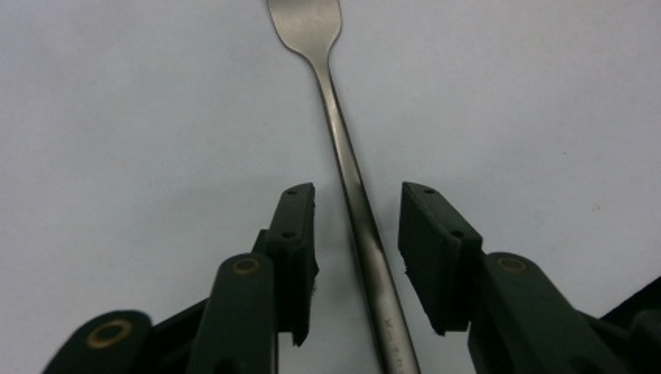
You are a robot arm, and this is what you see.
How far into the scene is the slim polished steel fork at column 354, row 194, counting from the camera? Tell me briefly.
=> The slim polished steel fork at column 354, row 194 sits about 11.8 cm away.
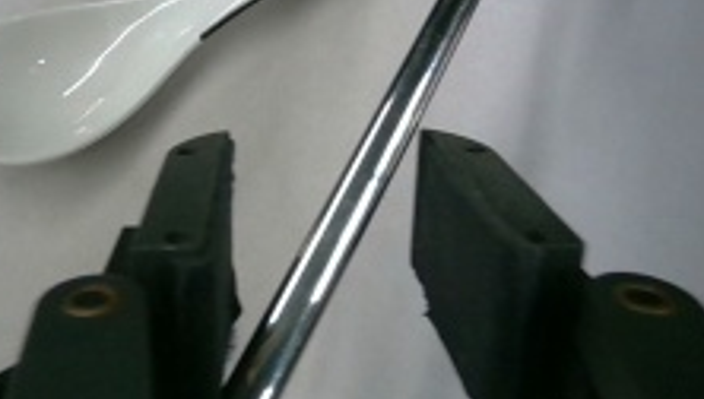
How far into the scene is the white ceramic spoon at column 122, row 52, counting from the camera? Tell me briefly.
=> The white ceramic spoon at column 122, row 52 sits about 16.7 cm away.
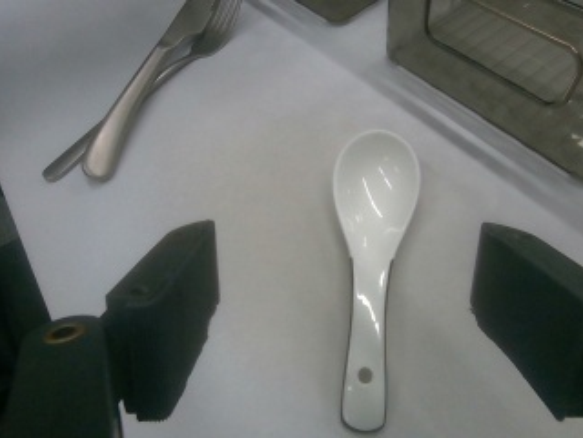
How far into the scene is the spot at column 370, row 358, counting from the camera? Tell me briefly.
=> The spot at column 370, row 358 sits about 15.4 cm away.
